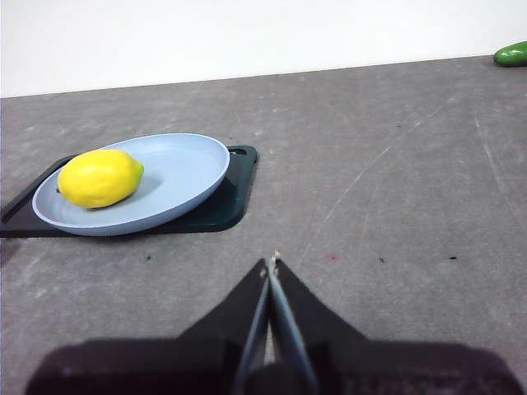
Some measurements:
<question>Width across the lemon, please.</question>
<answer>My estimate is 5.5 cm.</answer>
